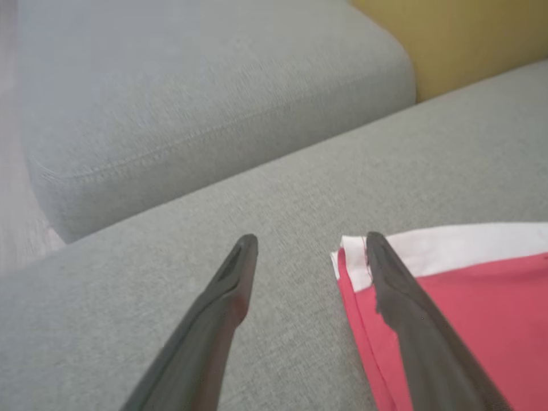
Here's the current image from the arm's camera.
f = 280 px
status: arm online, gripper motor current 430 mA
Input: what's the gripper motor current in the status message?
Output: the gripper motor current is 430 mA.
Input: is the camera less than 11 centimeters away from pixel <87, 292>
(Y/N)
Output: N
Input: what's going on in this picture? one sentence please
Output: a gripper with two dark fingers is over a grey padded seat, with a piece of red and white fabric lying on it and cushions behind.
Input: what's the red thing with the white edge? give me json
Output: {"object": "piece of fabric"}
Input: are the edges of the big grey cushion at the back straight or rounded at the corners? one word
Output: rounded
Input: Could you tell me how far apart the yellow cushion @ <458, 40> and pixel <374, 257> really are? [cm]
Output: 49.1 centimeters
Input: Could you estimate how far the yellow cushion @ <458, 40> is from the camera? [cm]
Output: 40.4 centimeters
